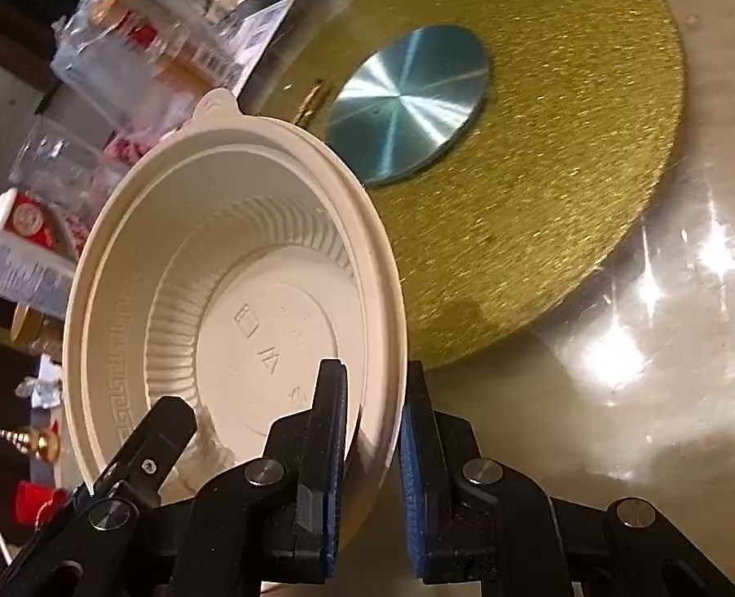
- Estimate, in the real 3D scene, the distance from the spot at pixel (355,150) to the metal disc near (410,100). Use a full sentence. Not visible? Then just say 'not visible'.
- The Euclidean distance from the spot at pixel (355,150) to the metal disc near (410,100) measures 44 mm.
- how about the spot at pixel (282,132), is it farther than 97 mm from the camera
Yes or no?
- yes
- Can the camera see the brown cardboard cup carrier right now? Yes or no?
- no
